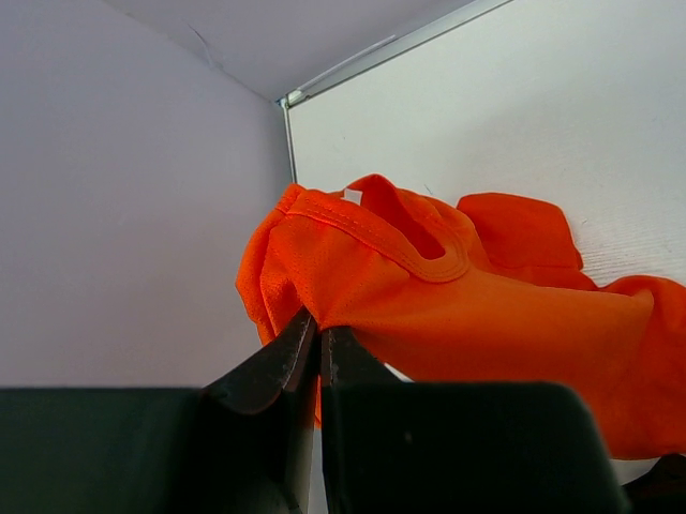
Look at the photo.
(1) Depth to the point at column 33, row 285, please.
Solution: roughly 32.6 centimetres
(2) depth of the point at column 164, row 212
Solution: roughly 44.5 centimetres
(3) The point at column 183, row 121 vs the point at column 652, row 275: is the first one nearer the camera? True or false?
Solution: false
(4) How far from the point at column 652, row 275 is the point at column 164, row 212?
Solution: roughly 48.8 centimetres
(5) Guess how far the point at column 415, row 292 is from the lens.
Solution: roughly 15.7 centimetres
(6) Give the depth of the point at column 644, row 175 relative to the camera.
Solution: roughly 39.9 centimetres
(7) Is the separation between the point at column 145, row 96 and the camera under 30 centimetres? True or false?
Solution: false
